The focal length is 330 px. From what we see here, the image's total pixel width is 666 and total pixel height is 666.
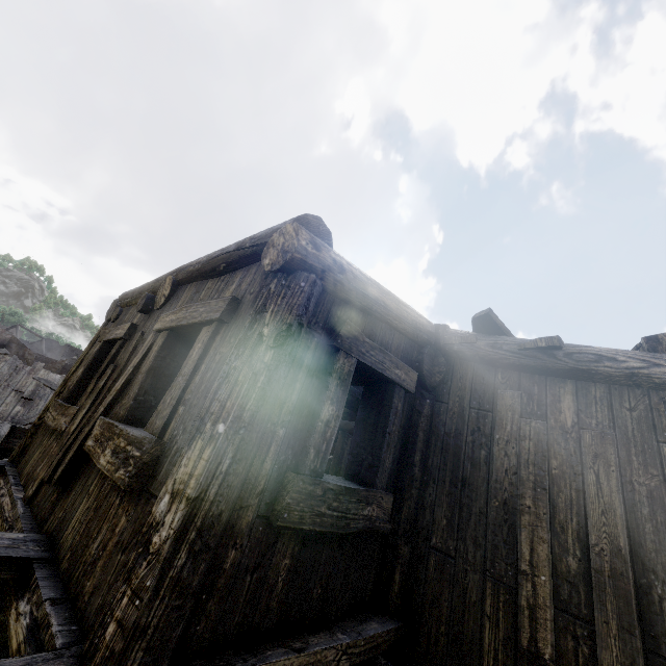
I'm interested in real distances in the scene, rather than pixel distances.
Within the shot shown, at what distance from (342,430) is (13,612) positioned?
317 inches

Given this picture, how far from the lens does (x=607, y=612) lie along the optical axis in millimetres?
2133

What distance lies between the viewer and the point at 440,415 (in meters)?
3.63

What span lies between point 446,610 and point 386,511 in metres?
0.84

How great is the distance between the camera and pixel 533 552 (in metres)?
2.53

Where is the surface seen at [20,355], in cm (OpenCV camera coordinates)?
(-3345, 239, 3562)

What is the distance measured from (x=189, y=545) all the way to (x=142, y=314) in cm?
354

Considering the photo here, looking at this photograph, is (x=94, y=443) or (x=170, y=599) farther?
(x=94, y=443)

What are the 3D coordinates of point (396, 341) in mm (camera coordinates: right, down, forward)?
(673, 93, 3504)

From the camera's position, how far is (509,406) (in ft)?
10.6

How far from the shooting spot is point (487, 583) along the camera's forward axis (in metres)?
2.63

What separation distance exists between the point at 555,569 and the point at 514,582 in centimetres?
31

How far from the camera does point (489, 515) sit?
286 cm

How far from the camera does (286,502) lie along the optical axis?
6.87 feet

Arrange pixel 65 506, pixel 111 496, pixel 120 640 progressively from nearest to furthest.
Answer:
pixel 120 640 → pixel 111 496 → pixel 65 506

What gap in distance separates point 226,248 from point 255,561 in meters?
2.69

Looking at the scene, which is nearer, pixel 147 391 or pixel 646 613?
pixel 646 613

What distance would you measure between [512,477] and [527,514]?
30 cm

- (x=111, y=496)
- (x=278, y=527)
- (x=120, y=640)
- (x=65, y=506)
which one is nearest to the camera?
(x=120, y=640)

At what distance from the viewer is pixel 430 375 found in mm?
3838

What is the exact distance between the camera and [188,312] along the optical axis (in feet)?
9.70

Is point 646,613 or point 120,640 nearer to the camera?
point 120,640

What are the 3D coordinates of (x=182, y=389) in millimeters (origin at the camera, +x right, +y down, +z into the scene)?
(-1066, 402, 2361)
